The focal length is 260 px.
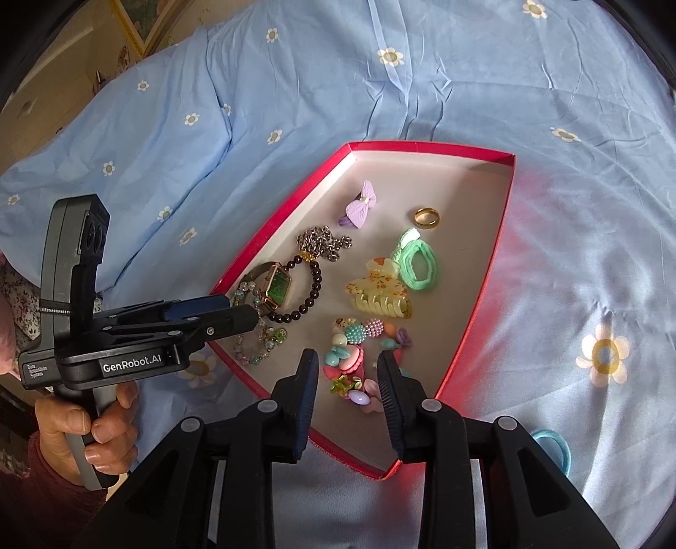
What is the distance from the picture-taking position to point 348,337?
16.1 centimetres

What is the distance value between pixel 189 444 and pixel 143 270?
21.90 inches

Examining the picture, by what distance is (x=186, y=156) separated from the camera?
575 millimetres

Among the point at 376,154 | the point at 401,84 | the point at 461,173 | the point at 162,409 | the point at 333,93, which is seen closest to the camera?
the point at 162,409

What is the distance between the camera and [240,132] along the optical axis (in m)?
0.623

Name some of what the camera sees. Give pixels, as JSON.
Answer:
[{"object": "blue hair tie", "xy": [554, 448]}]

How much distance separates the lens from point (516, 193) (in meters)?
0.199

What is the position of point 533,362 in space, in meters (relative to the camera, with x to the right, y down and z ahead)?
(0.111, 0.043, 0.118)

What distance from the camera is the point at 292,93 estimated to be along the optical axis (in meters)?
0.473

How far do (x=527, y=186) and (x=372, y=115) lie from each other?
0.318 metres

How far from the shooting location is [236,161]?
0.565 meters

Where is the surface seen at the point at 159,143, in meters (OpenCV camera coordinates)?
(-0.549, -0.435, 0.538)

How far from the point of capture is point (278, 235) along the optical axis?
0.268m

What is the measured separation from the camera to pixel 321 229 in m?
0.256

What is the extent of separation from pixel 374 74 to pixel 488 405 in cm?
52.5

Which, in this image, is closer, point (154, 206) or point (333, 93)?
point (333, 93)

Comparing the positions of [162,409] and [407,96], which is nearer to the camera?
[162,409]

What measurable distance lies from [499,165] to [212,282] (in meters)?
0.333
